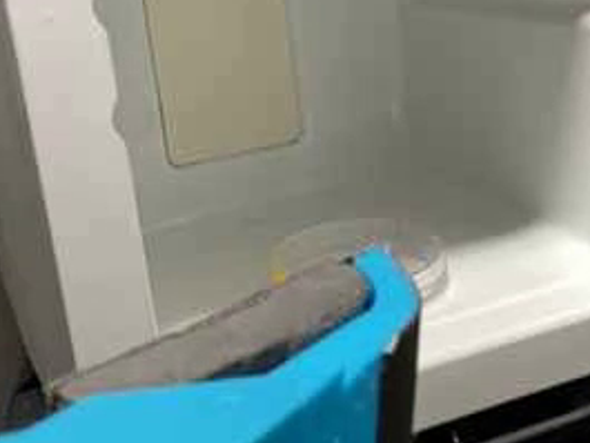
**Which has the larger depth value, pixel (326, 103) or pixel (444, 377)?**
Pixel (326, 103)

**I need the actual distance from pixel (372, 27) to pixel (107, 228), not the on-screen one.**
34.5 centimeters

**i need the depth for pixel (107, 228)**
37.0 centimeters

